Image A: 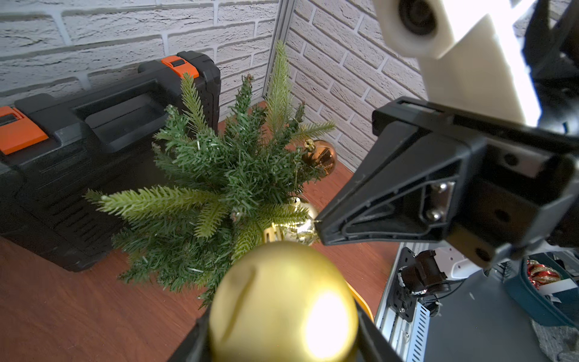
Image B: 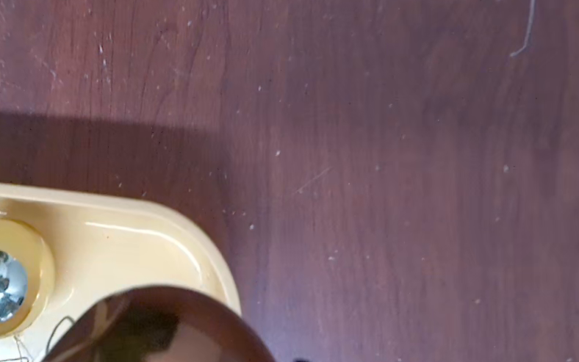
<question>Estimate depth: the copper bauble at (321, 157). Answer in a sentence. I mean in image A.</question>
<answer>The z-distance from the camera to the copper bauble at (321, 157) is 249 mm.</answer>
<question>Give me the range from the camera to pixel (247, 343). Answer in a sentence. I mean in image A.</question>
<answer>Along the camera's viewing axis, pixel (247, 343) is 63 mm out.</answer>
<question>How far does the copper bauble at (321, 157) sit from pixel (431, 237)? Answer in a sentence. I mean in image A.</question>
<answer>In the real scene, pixel (431, 237) and the copper bauble at (321, 157) are separated by 143 mm, point to point.</answer>
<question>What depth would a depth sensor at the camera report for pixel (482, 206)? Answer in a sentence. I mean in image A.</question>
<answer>The distance from the camera to pixel (482, 206) is 113 mm.</answer>
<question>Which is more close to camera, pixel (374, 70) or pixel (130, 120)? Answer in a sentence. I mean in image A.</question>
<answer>Between pixel (374, 70) and pixel (130, 120), the lens is nearest to pixel (130, 120).</answer>
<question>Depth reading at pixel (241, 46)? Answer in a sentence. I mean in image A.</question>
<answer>The distance from the camera to pixel (241, 46) is 651 mm.</answer>
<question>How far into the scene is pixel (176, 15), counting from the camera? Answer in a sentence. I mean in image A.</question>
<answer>The depth of pixel (176, 15) is 455 mm.</answer>
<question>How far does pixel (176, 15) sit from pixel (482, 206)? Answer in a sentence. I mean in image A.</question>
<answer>distance from pixel (482, 206) to pixel (176, 15) is roughly 615 mm</answer>
